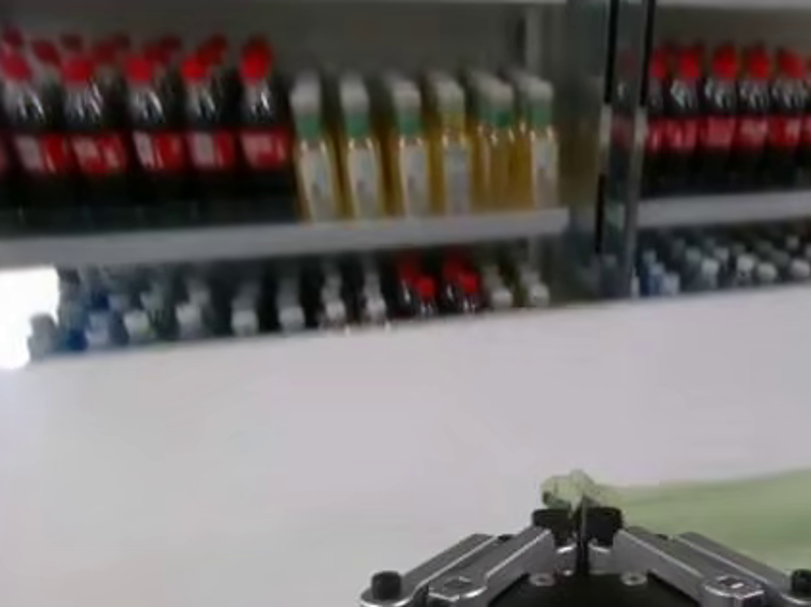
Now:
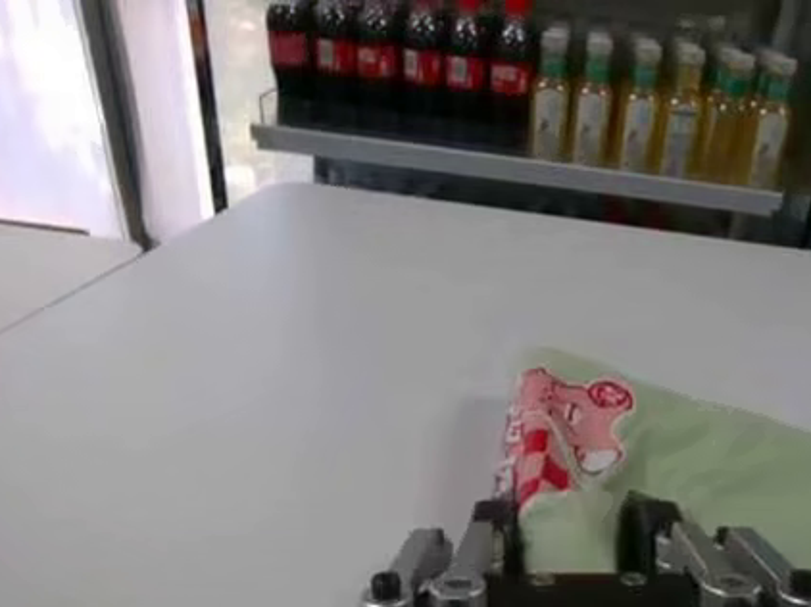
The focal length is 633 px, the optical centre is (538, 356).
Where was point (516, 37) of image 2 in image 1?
[261, 101]
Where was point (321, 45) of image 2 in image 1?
[22, 144]
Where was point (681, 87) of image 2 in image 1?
[448, 127]
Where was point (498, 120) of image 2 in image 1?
[263, 192]
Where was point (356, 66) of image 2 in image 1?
[76, 162]
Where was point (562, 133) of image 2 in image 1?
[336, 194]
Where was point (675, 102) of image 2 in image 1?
[446, 143]
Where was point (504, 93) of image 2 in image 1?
[263, 164]
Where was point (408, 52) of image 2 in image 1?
[138, 138]
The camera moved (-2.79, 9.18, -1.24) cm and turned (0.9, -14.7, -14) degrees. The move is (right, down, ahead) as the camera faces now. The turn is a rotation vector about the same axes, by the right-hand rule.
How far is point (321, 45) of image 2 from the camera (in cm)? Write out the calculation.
Match in image 1: (22, 144)
Lens distortion: small
Corrected for the turn = (22, 144) rotated by (-0.9, 14.7, 14) degrees = (303, 100)
Shift in y = 100 − 45 = 55 px
Pixels from centre = 100 − 356 = -256 px
Depth = (focal length × move down − pixels from centre × move ahead) / shift = (633 × 9.18 − (-256) × (-1.24)) / 55 = (5810.94 − 317.44) / 55 = 5493.5 / 55 = 99.9 cm
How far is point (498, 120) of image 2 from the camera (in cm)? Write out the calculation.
Match in image 1: (263, 192)
Lens distortion: small
Corrected for the turn = (263, 192) rotated by (-0.9, 14.7, 14) degrees = (482, 174)
Shift in y = 174 − 120 = 54 px
Pixels from centre = 174 − 356 = -182 px
Depth = (focal length × move down − pixels from centre × move ahead) / shift = (633 × 9.18 − (-182) × (-1.24)) / 54 = (5810.94 − 225.68) / 54 = 5585.26 / 54 = 103.4 cm
